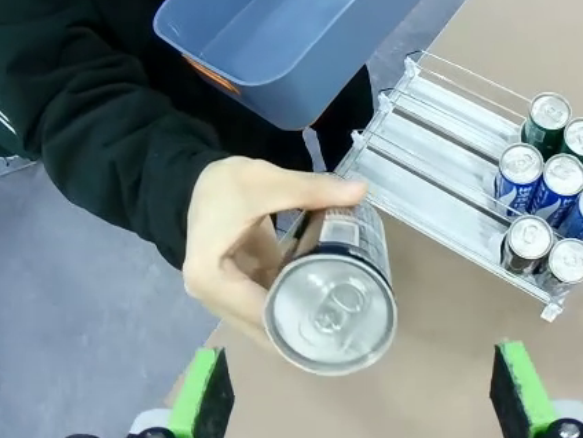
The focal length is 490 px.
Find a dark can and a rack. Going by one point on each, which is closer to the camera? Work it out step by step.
Dark can: at (530, 237), depth ≈ 54.0 cm
Rack: at (435, 141), depth ≈ 72.9 cm
Comparison: 54.0 < 72.9
Closer to the camera: dark can
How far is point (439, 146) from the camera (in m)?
0.725
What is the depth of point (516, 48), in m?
0.761
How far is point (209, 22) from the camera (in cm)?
51.9
